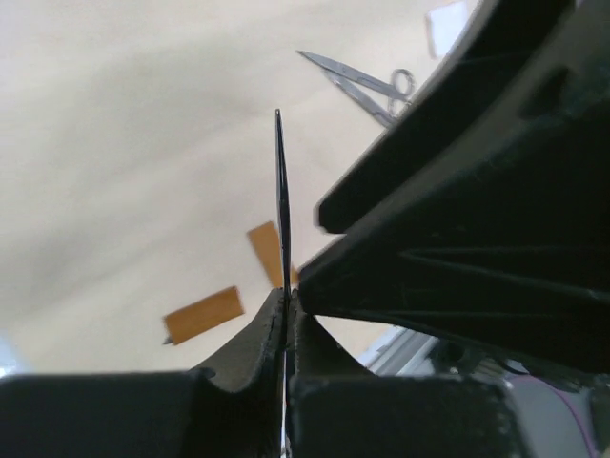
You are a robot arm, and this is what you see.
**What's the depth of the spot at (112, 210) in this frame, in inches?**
9.2

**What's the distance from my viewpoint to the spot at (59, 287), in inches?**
8.8

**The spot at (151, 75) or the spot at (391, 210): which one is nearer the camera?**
spot at (391, 210)

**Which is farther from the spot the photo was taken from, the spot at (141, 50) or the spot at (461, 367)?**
spot at (461, 367)

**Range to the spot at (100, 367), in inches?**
9.4

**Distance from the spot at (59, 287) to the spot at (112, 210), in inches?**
2.2

